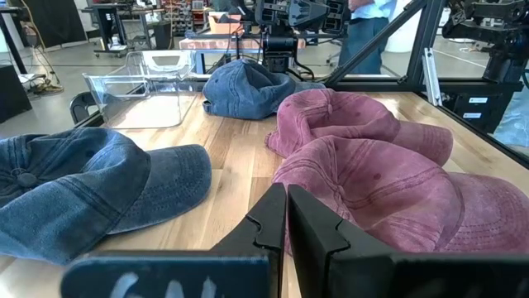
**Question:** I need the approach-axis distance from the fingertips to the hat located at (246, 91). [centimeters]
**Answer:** 44.7 centimeters or so.

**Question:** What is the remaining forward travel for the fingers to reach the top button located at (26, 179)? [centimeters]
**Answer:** 17.4 centimeters forward.

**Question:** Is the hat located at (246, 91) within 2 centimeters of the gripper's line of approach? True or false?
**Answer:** false

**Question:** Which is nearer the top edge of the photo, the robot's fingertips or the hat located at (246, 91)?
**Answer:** The hat located at (246, 91) is nearer the top of the photo than the robot's fingertips.

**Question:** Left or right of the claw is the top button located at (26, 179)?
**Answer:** Left, as far as I can tell.

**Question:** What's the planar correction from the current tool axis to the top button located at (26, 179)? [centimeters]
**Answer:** Go 28.3 centimeters left and 7.6 centimeters down.

